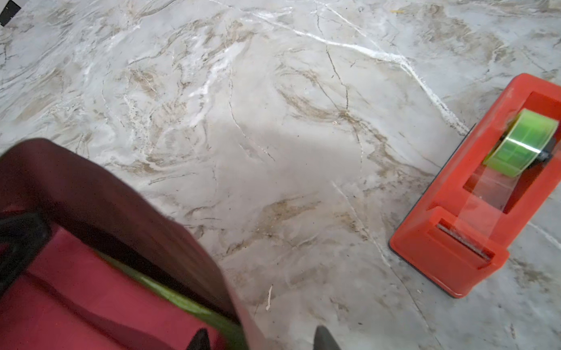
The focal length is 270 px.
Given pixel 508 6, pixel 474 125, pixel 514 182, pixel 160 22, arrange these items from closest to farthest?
pixel 514 182 < pixel 474 125 < pixel 508 6 < pixel 160 22

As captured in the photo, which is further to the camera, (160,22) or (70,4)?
(70,4)

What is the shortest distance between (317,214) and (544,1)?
37.1 cm

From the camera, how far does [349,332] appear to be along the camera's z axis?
0.690 feet

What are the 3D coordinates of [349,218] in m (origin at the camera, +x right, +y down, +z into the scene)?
(0.062, 0.037, 0.252)

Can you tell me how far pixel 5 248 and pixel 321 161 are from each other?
240mm

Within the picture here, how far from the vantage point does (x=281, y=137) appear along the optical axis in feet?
0.989

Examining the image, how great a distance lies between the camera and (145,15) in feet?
1.443

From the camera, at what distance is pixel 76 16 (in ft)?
1.531

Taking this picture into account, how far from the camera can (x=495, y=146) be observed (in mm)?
199

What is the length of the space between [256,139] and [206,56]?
15.7cm

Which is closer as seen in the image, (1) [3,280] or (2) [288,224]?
(1) [3,280]

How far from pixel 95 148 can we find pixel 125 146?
41 millimetres

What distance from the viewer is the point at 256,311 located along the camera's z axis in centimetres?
22.2

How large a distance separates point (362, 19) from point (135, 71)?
0.320 metres

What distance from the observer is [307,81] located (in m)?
0.335

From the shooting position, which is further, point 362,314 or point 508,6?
point 508,6

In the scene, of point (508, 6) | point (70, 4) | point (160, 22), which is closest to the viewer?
point (508, 6)

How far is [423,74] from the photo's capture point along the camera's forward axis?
1.050 feet

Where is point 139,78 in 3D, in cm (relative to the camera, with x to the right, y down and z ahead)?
(-19.9, -12.7, 37.3)

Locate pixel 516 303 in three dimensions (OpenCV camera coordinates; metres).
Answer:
(0.174, 0.090, 0.210)

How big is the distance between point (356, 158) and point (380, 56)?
139 millimetres

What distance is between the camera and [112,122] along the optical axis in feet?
1.116
